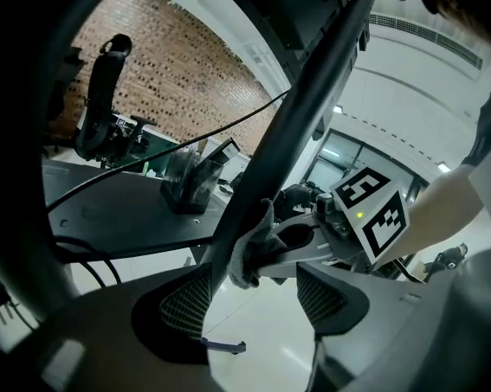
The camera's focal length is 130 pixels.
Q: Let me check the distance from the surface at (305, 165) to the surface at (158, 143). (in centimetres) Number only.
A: 317.5
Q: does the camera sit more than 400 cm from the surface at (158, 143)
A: no
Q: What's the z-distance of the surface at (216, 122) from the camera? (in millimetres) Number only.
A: 2416
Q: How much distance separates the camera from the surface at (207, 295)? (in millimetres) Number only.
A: 79
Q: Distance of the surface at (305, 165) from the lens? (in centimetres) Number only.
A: 317.7
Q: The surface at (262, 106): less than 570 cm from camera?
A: yes
